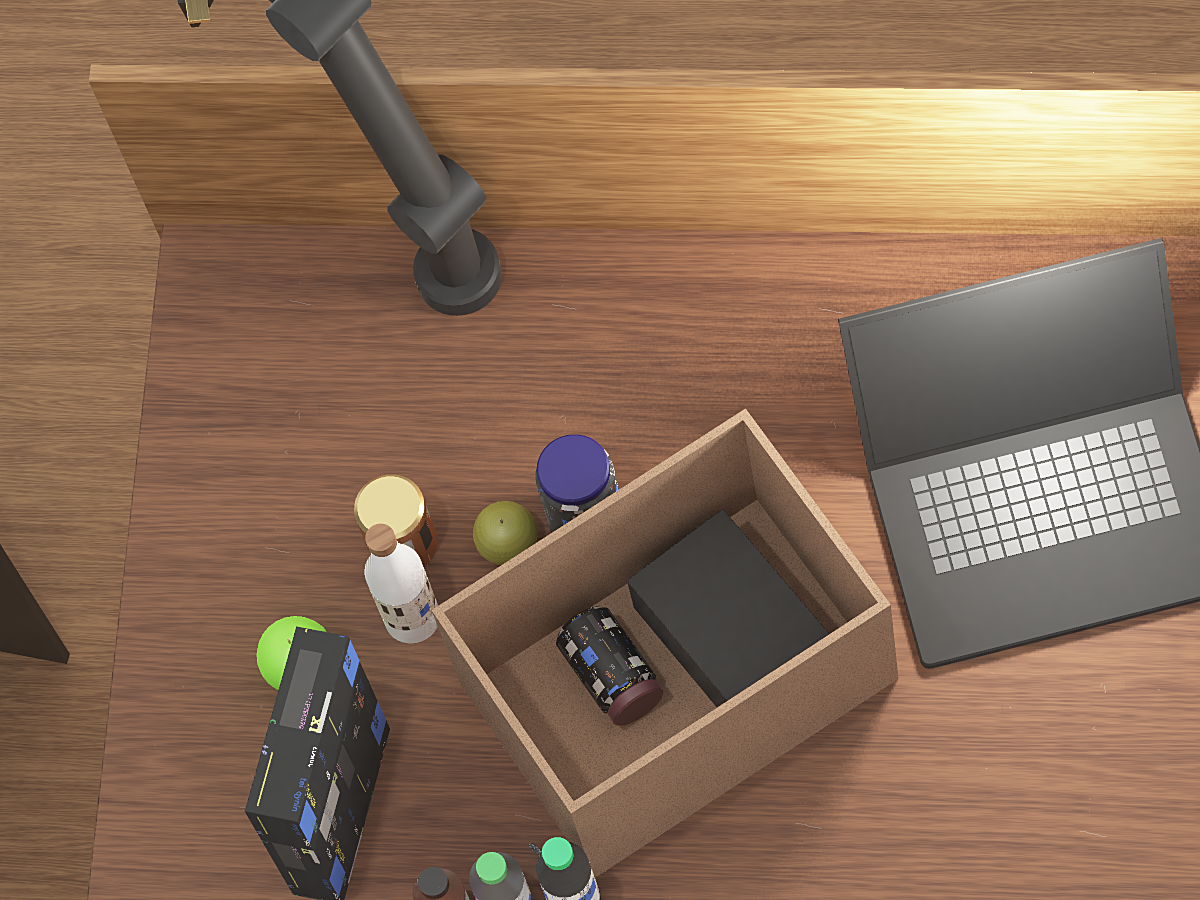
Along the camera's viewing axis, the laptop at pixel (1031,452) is four hundred forty-four centimetres out.
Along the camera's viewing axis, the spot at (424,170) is four hundred thirty-five centimetres out.
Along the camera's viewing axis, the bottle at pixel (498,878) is four hundred twenty centimetres out.
